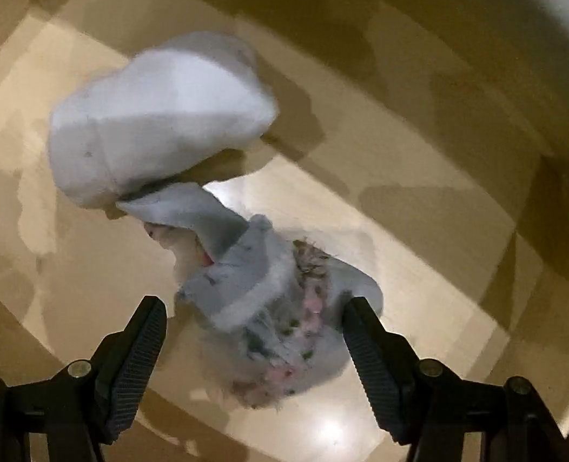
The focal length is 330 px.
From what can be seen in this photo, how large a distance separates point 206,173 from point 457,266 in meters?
0.136

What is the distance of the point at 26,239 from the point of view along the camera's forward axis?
13.5 centimetres

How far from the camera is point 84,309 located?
0.139 metres

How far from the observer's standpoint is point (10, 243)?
0.134 metres

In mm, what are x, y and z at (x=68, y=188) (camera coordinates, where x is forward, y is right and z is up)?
(105, -80, 15)

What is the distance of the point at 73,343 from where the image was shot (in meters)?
0.137

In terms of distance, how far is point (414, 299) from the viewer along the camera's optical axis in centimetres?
15.7

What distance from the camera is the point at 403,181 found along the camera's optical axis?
15.8 cm

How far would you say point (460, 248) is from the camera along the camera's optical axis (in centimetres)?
16.1

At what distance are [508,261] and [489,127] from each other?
7.9 cm

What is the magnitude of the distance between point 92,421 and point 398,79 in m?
0.193

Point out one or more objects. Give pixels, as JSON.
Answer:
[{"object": "floral underwear", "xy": [283, 325]}]

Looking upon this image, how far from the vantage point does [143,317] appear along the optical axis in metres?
0.093

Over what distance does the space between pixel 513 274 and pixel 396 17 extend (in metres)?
0.167

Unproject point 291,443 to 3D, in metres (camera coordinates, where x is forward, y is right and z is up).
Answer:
(0.148, 0.006, -0.110)
